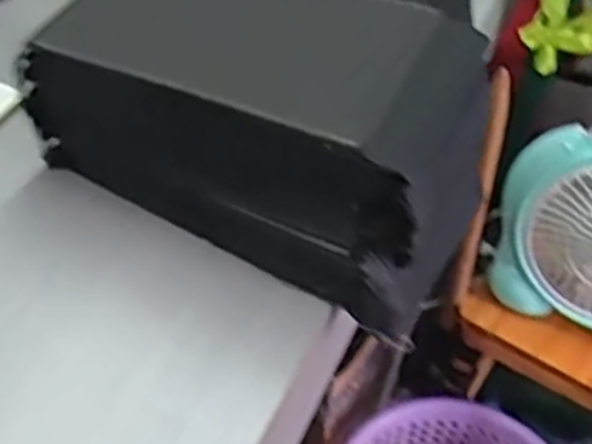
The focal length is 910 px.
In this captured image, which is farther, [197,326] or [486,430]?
[486,430]

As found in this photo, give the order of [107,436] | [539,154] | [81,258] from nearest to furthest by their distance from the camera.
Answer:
[107,436] < [81,258] < [539,154]

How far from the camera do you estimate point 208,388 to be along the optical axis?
54.0cm

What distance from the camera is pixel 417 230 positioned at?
53.2 cm

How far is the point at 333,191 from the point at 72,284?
0.180m

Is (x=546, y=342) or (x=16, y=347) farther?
(x=546, y=342)

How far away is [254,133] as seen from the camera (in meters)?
0.524

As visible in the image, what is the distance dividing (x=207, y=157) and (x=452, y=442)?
663 mm

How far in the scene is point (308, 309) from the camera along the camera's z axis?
0.589 m

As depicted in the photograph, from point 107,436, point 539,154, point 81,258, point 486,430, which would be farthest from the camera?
point 486,430

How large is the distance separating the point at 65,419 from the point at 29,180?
7.26 inches

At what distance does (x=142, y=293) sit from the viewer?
1.895 ft

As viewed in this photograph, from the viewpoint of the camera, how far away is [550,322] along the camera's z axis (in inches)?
37.88

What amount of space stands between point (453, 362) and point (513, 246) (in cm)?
16.1

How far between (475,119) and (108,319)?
271 mm

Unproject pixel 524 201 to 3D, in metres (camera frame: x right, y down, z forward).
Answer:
(0.227, -0.020, 0.918)

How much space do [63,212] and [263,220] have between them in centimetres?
14.4

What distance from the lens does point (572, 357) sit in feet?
3.118

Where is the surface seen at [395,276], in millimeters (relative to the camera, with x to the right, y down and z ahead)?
(60, 33, 559)

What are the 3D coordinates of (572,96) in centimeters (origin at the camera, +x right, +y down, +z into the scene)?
(47.3, -21.6, 159.1)

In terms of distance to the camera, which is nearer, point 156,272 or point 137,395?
point 137,395

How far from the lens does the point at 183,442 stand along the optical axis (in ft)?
1.690

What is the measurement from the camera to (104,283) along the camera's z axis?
0.578 m
